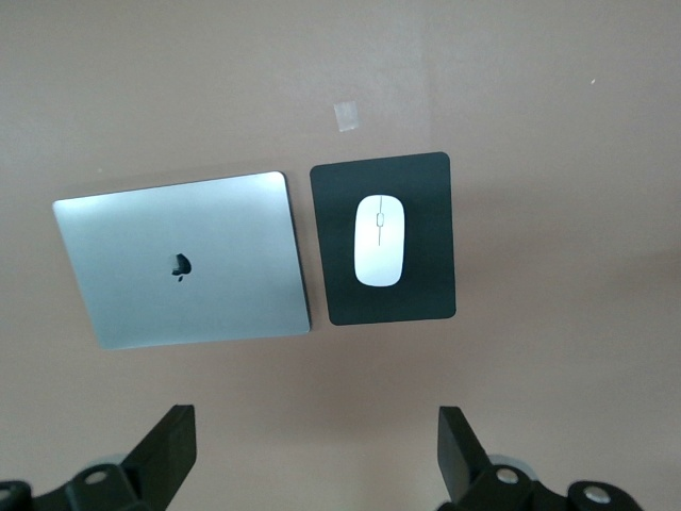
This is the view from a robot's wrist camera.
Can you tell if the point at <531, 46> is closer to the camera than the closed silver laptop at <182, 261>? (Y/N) Y.
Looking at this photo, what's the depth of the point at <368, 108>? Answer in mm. That's 461 millimetres.
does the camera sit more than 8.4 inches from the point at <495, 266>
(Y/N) Y.
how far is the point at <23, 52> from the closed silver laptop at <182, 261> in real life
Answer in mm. About 295 millimetres apart.
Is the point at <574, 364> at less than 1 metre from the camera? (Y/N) Y.
